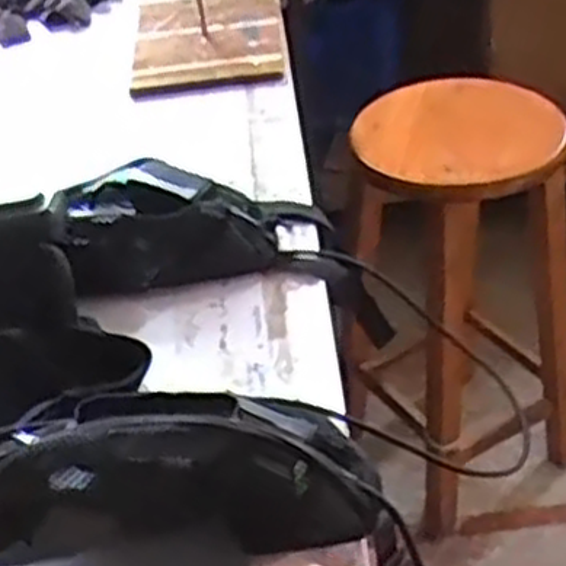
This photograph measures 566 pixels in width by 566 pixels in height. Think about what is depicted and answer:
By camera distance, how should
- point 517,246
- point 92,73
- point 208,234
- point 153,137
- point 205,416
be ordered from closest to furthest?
point 205,416, point 208,234, point 153,137, point 92,73, point 517,246

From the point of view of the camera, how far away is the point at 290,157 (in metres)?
1.01

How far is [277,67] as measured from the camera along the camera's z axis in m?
1.20

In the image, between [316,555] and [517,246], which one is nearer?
[316,555]

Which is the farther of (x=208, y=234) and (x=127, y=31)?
(x=127, y=31)

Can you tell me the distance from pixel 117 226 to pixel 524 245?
0.80 metres

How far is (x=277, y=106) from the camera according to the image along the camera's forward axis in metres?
1.12

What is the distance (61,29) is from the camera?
1.34m

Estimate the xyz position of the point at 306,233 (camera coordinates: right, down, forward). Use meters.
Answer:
(0.021, -0.045, 0.935)

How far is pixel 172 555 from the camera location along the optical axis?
61.0 centimetres

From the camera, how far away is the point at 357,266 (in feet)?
3.02

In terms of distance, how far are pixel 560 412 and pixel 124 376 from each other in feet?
3.40

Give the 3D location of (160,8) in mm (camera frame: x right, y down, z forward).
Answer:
(-156, -351, 1314)

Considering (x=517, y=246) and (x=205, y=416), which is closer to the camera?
(x=205, y=416)

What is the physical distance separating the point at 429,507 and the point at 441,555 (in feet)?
0.28

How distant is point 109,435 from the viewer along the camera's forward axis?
62.8 centimetres

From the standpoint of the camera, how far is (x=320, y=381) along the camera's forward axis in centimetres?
77.9

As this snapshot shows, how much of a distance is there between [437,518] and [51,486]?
3.552ft

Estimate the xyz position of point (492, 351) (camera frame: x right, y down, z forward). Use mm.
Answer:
(346, 113, 1675)

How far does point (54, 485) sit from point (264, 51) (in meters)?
0.72

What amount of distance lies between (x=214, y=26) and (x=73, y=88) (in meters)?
0.19

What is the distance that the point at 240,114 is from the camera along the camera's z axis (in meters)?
1.11

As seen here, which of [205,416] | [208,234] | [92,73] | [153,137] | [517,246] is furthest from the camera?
[517,246]
